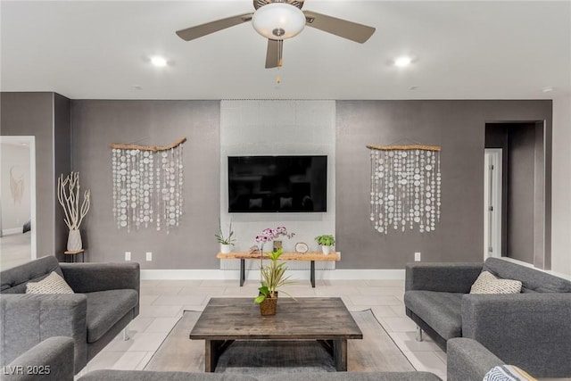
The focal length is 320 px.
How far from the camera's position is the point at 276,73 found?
351cm

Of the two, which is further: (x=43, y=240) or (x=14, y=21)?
(x=43, y=240)

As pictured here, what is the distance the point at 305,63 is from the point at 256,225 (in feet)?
7.53

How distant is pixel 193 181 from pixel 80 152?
1.65 metres

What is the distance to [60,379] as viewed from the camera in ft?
4.43

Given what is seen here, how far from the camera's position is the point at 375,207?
455 cm

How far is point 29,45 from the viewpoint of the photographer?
2.76 m

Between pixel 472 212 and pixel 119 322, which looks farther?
pixel 472 212

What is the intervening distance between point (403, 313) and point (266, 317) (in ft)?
5.86

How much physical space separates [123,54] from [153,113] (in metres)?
1.60

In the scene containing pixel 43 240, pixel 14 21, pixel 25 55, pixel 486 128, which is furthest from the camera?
pixel 486 128

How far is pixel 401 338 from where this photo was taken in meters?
2.79

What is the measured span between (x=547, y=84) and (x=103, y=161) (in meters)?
5.89

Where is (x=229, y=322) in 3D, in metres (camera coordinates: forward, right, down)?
(2.23, -0.39, 0.93)

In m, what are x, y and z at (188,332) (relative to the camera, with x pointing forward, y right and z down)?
(2.90, -0.89, 1.30)

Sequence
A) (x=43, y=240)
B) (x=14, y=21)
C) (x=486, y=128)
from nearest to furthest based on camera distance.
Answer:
(x=14, y=21) → (x=43, y=240) → (x=486, y=128)

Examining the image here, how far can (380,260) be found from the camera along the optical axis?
455 cm

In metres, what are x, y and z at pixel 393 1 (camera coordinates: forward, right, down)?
(2.16, 0.73, -1.29)

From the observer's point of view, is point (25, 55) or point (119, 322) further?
point (25, 55)

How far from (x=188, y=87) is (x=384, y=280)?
3.71 meters

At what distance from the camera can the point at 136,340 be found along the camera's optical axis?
2.76 meters

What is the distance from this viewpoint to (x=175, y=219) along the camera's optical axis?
4508 mm

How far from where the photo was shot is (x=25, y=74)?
3482 mm
